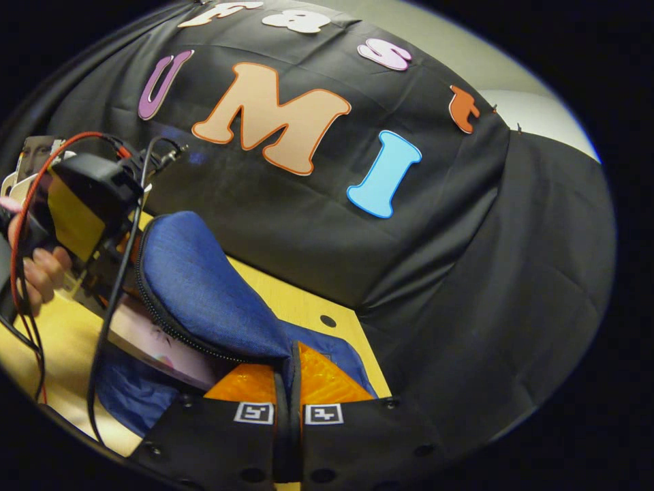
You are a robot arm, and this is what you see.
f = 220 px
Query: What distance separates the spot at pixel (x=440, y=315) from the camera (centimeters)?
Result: 68.9 cm.
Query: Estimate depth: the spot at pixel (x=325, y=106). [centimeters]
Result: 47.7 cm.
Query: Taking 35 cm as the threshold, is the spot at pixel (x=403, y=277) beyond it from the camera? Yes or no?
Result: Yes.
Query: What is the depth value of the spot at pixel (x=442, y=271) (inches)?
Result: 29.0 in.
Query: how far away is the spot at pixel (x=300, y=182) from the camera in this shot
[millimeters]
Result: 562 mm.
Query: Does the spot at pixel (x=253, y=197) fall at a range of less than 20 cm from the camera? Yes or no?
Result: No.
